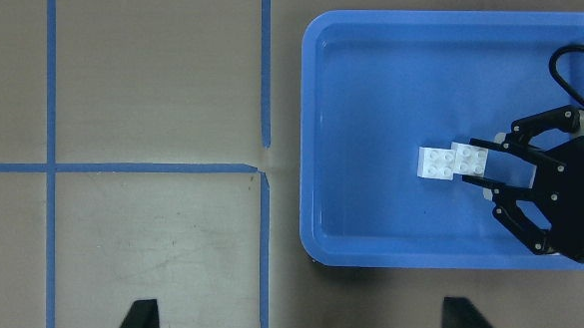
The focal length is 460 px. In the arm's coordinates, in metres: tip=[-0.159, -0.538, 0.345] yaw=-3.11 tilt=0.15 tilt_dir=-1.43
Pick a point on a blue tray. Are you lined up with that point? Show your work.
Blue tray: pixel (398, 81)
Spot straight below the gripper: (287, 200)
Offset right in the image ≈ 0.125 m
Offset up in the image ≈ 0.128 m
Image right, in the arm's axes = (cos(yaw), sin(yaw)) = (cos(-3.11), sin(-3.11)) = (-1.000, -0.032)
Image up, in the arm's axes = (-sin(yaw), cos(yaw)) = (0.032, -1.000)
Move = offset right * image right + offset up * image up = 0.125 * (-1.000, -0.032) + 0.128 * (0.032, -1.000) = (-0.121, -0.132) m
New position = tip + move = (-0.159, -0.538) + (-0.121, -0.132) = (-0.280, -0.670) m
Length of the move = sqrt((-0.121)^2 + (-0.132)^2) = 0.179 m
Lined up (within 0.02 m)? 0.179 >= 0.02, so no
